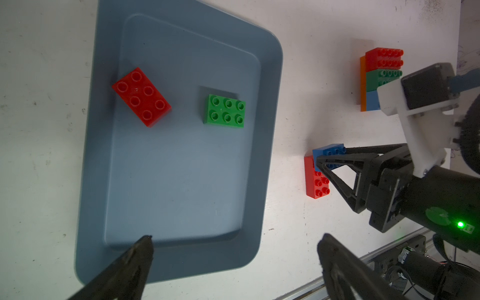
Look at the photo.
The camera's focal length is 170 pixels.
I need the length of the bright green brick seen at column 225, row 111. Roughly 1.9 inches
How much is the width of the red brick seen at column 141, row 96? Roughly 1.2 inches
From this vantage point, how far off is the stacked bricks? Roughly 11.3 inches
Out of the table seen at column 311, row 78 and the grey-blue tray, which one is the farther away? The table
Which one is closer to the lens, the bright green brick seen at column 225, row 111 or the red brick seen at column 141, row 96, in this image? The red brick
